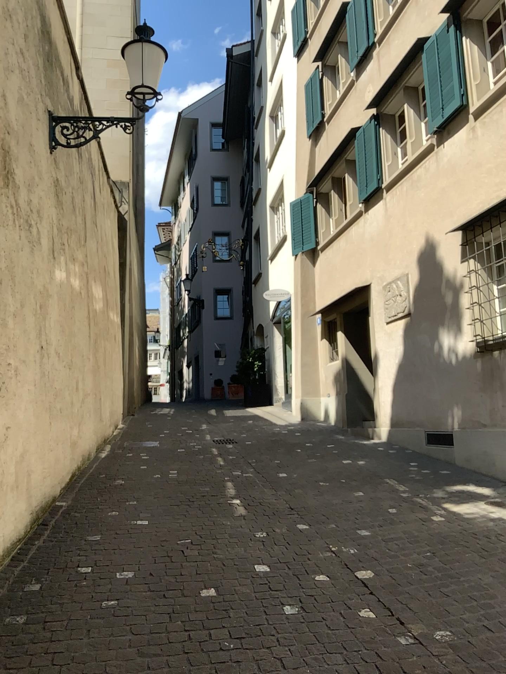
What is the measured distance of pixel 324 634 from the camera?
2.88 metres

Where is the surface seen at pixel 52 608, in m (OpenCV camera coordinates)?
(-1.11, 1.50, 3.10)

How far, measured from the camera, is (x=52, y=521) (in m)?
4.48

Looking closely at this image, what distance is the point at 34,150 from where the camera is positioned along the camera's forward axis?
4688mm

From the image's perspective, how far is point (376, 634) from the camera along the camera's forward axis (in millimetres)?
2893

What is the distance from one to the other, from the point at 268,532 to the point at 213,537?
444mm

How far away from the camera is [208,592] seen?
3.32 metres

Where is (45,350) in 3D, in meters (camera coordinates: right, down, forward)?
(-1.74, 0.13, 4.70)

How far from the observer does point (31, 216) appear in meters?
4.52

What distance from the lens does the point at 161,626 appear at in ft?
9.57

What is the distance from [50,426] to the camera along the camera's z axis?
4.70 m

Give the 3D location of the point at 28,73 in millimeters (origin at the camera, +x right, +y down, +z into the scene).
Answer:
(-1902, -2211, 4773)

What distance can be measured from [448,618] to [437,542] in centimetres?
115

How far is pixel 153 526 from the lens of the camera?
176 inches

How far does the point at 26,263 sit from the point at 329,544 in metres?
3.14
